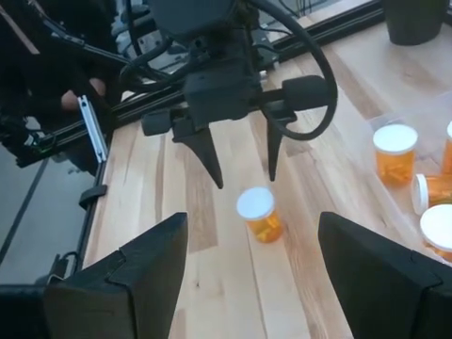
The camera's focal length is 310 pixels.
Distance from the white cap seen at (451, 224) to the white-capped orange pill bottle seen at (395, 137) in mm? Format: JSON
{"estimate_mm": 120}
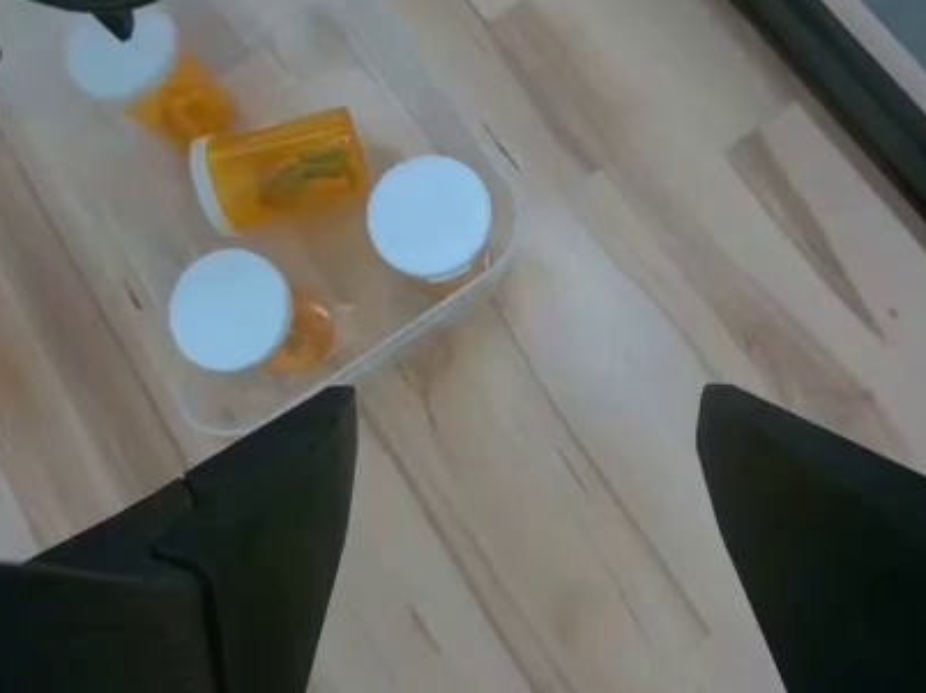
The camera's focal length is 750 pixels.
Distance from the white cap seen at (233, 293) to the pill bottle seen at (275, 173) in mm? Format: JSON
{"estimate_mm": 66}
